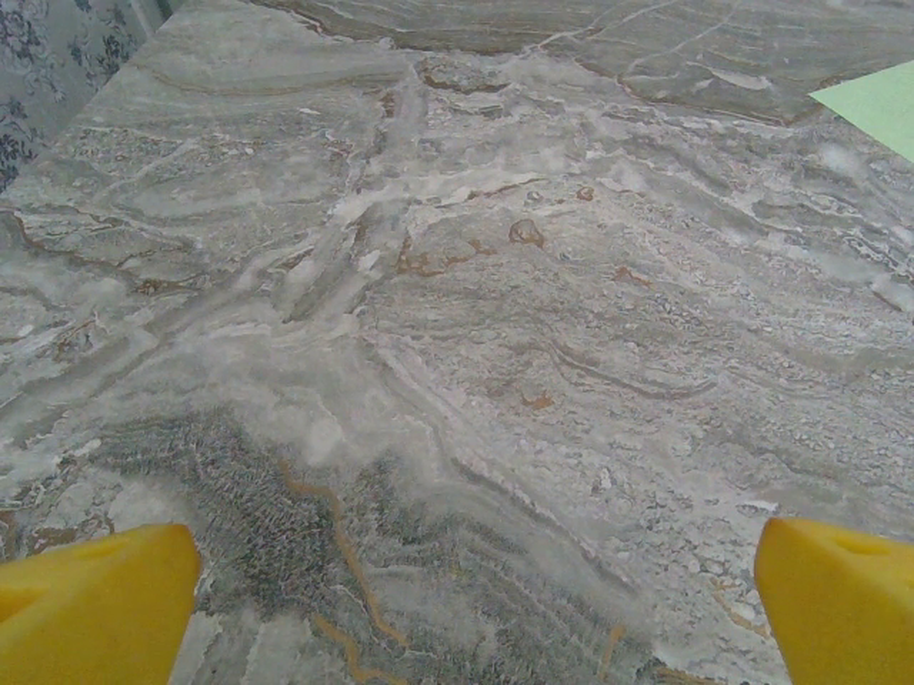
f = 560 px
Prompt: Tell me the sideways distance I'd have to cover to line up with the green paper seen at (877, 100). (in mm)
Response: right: 190

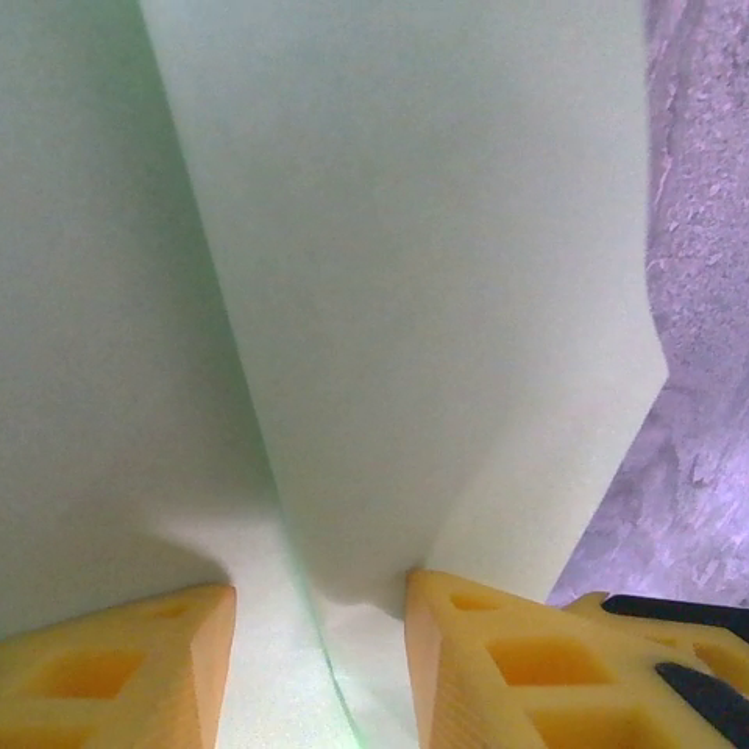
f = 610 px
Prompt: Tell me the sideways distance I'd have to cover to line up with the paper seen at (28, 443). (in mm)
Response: left: 28

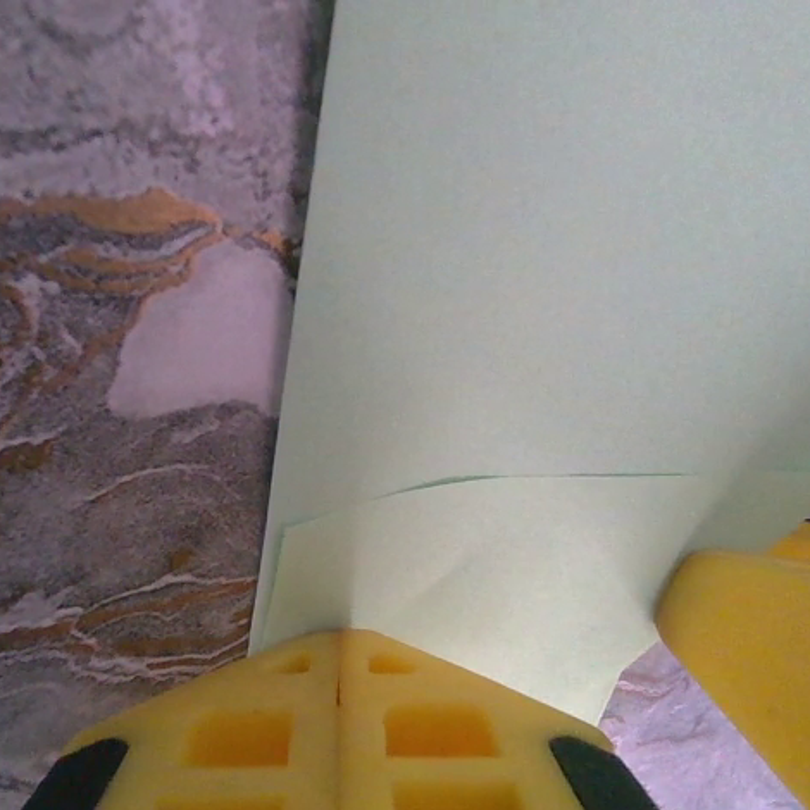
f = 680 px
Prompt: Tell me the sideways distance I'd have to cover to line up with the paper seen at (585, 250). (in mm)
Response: right: 29

